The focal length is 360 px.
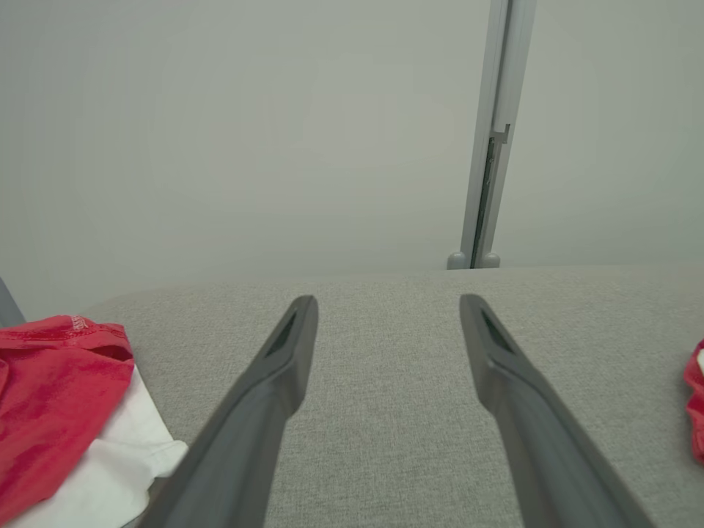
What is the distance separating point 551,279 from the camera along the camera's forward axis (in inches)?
16.33

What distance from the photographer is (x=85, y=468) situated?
22.5 centimetres

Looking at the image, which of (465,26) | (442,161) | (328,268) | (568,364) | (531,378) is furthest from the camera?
(328,268)

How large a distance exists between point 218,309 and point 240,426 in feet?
1.133

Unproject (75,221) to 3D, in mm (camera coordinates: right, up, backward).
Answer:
(-526, 80, -742)

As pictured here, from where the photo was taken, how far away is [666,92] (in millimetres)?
611

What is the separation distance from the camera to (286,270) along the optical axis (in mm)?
796

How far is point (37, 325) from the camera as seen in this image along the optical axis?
0.269m

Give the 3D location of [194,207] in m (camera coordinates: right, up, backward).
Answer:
(-0.299, 0.109, -0.732)

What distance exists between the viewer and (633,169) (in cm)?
68.1

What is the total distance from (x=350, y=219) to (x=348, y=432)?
0.551 m

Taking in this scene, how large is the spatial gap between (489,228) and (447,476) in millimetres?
638

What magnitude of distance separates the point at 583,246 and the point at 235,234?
761mm

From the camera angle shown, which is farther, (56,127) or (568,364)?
(56,127)

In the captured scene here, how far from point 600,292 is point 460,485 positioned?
0.299 m

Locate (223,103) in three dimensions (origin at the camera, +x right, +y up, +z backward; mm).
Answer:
(-217, 274, -648)

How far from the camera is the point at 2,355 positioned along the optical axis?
24.6cm

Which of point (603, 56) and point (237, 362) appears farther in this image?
point (603, 56)

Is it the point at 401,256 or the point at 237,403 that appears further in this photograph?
the point at 401,256

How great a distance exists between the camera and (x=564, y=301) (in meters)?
0.360

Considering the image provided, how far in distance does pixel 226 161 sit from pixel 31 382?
0.520m

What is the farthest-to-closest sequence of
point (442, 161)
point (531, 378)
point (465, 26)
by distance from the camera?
point (442, 161)
point (465, 26)
point (531, 378)

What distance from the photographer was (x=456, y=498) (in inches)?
7.44
